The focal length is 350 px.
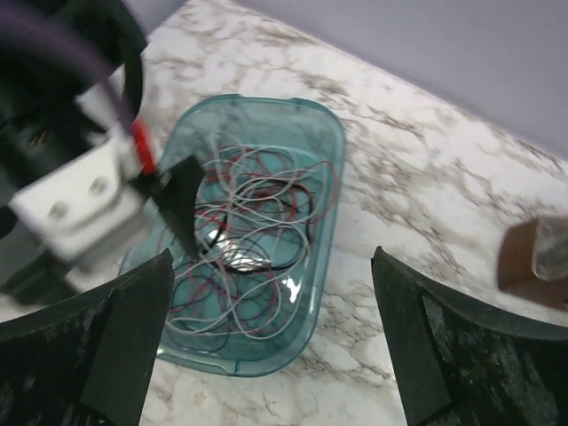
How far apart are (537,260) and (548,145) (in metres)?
0.22

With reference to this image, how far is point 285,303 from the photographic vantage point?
47.0cm

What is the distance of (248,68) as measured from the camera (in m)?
0.64

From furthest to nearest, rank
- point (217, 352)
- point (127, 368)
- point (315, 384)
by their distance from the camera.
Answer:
point (217, 352), point (315, 384), point (127, 368)

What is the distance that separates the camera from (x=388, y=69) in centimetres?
59.6

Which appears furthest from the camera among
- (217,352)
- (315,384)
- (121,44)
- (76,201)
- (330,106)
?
(330,106)

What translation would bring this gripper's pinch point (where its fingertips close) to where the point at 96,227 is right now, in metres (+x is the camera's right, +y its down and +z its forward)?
(-0.078, -0.014, 0.004)

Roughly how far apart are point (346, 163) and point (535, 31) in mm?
276

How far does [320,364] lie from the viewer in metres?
0.43

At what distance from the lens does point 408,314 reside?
0.11m

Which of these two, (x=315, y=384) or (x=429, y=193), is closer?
(x=315, y=384)

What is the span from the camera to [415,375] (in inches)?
4.00

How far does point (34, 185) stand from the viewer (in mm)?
156

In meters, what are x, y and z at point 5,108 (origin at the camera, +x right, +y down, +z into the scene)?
(-0.157, -0.060, 0.193)

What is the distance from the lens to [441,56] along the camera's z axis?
0.51 m

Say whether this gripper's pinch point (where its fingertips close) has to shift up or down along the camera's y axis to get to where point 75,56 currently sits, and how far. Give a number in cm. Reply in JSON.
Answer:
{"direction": "up", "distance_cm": 10.8}

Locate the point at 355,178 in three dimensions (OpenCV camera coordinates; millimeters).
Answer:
(104, -55, 527)

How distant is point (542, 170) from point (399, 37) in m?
0.29

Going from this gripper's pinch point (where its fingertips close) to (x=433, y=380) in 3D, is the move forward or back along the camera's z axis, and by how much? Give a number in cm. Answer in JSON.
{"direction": "back", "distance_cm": 5.9}

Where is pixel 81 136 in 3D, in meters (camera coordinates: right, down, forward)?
(-0.131, -0.050, 0.221)

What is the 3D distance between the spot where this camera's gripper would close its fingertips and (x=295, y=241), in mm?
354

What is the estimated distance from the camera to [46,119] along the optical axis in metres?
0.21

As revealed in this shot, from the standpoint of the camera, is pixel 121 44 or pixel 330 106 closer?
pixel 121 44

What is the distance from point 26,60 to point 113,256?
118mm

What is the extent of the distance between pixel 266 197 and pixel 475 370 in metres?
0.47

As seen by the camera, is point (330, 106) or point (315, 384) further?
point (330, 106)

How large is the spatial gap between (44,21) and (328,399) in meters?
0.44
